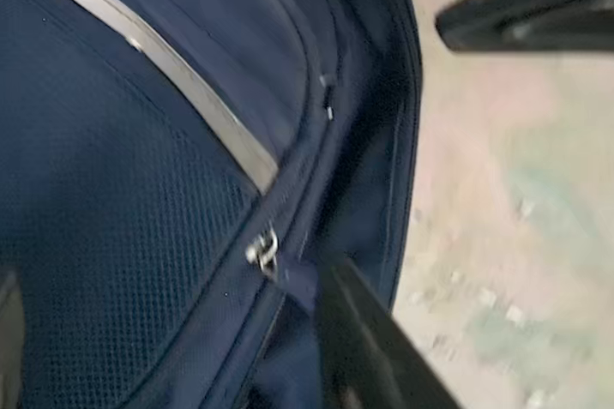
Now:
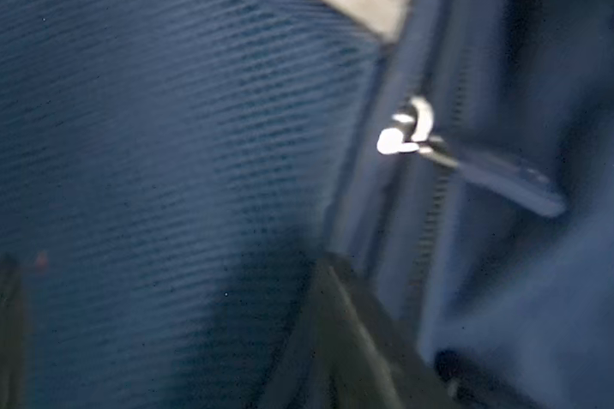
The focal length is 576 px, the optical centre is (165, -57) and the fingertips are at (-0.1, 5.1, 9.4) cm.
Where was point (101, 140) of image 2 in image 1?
[80, 207]
